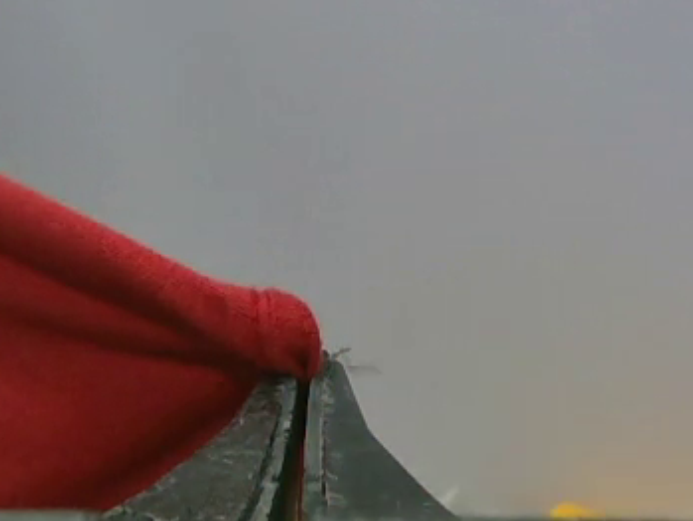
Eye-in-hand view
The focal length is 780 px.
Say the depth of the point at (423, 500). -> 8.3 cm.
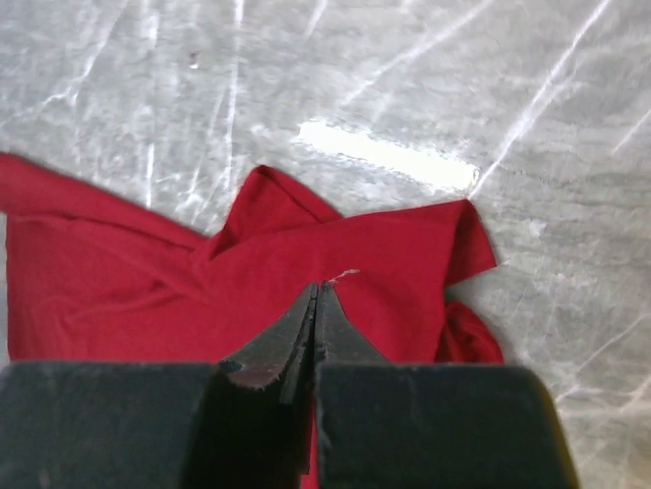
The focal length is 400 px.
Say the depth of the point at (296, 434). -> 6.5 cm.
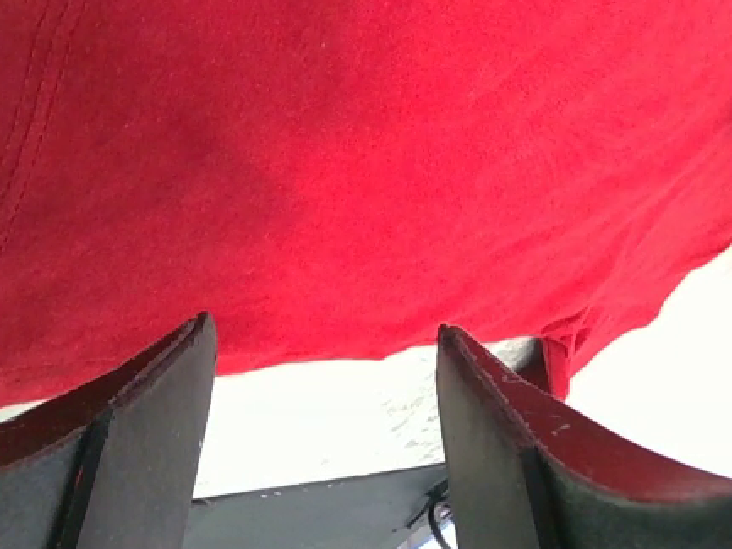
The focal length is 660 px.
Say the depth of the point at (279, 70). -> 16.8 cm.
